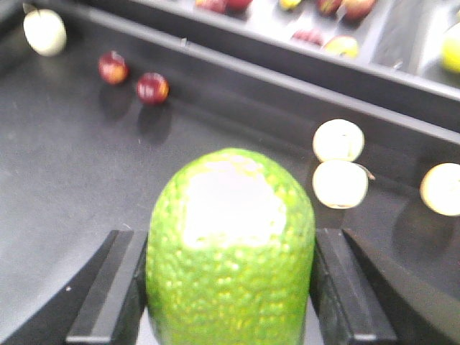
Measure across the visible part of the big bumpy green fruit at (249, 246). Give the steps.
Actual span ≈ 5.1 cm
Edges: (147, 246), (313, 246)
Span in the image = 313 - 147 = 166 px
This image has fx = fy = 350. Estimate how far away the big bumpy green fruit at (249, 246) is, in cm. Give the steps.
Distance from the camera = focal length * actual span / span in the image = 350 * 5.1 / 166 = 10.8 cm
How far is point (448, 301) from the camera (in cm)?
7.9
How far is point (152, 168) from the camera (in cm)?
63.9
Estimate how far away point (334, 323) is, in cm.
9.1
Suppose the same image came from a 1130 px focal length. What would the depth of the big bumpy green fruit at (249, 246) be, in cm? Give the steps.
Distance from the camera = focal length * actual span / span in the image = 1130 * 5.1 / 166 = 34.7 cm
